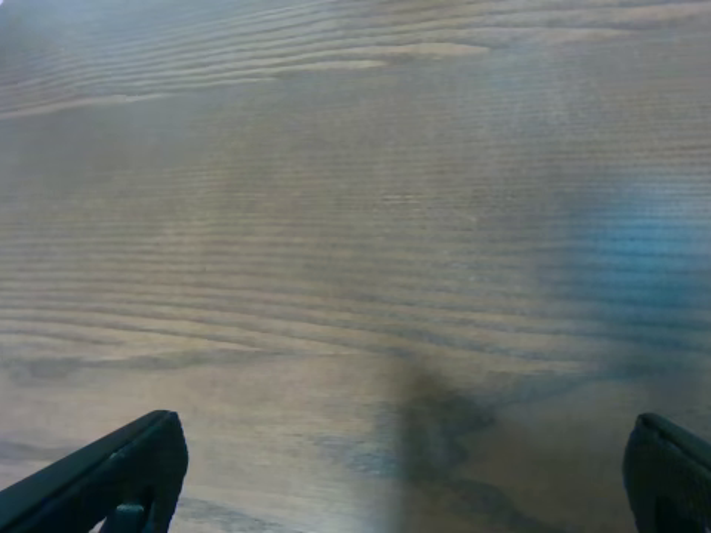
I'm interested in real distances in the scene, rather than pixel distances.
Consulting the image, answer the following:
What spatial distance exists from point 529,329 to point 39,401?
24.0cm

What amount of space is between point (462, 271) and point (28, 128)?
36.7 cm

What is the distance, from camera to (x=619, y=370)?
0.17m

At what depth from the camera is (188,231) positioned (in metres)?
0.28

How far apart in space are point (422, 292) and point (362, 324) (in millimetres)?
30

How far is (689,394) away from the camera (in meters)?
0.15

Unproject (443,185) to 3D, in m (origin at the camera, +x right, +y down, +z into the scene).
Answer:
(0.044, -0.039, 0.233)

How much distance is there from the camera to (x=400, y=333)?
20.4 centimetres

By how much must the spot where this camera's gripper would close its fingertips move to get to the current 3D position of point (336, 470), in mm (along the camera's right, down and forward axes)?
(-15, 45, 91)

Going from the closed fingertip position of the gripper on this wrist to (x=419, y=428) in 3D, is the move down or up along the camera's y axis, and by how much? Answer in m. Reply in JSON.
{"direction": "down", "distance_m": 0.028}

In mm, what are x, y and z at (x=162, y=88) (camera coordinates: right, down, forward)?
(-138, -129, 360)

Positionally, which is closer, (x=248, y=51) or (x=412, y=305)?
(x=412, y=305)

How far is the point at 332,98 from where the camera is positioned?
0.959ft

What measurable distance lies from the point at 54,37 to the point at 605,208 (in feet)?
1.64

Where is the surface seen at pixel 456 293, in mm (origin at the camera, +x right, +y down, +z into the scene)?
(44, 12, 203)

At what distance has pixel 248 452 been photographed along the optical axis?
202 millimetres

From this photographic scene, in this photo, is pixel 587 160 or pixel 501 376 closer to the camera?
pixel 501 376

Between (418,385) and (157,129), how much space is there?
0.838ft

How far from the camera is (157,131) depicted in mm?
334

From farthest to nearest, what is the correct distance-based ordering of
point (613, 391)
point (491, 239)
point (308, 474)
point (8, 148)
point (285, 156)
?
point (8, 148) > point (285, 156) > point (491, 239) > point (308, 474) > point (613, 391)

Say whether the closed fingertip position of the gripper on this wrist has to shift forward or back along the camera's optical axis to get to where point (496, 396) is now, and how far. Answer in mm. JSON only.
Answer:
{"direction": "forward", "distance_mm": 83}

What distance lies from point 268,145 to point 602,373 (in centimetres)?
21.6

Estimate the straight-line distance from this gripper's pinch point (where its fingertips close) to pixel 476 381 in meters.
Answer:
0.10

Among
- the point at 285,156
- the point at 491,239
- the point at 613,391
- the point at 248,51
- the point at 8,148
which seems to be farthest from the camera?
the point at 8,148

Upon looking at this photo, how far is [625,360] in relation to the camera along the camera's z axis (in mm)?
167

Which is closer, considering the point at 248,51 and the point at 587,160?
the point at 587,160

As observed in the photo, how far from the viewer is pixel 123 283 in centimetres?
27.4
